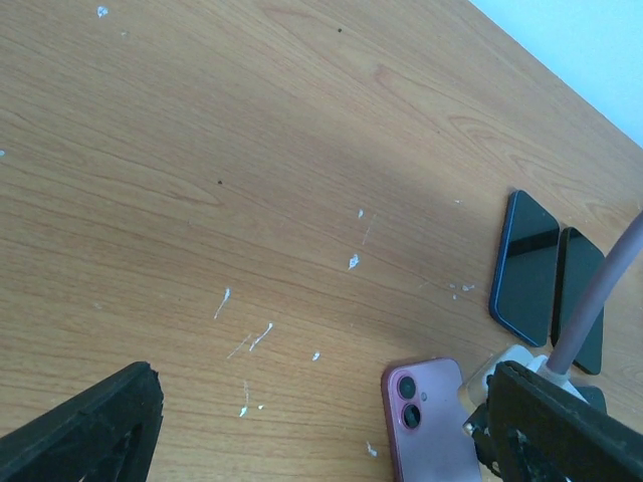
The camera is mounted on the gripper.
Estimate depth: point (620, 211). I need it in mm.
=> 527 mm
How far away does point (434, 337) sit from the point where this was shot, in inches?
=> 11.7 in
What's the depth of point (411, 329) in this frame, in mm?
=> 288 mm
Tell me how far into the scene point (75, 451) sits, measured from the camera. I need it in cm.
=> 6.4 cm
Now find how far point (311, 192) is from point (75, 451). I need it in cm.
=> 22.5 cm
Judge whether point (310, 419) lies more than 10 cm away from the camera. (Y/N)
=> Y
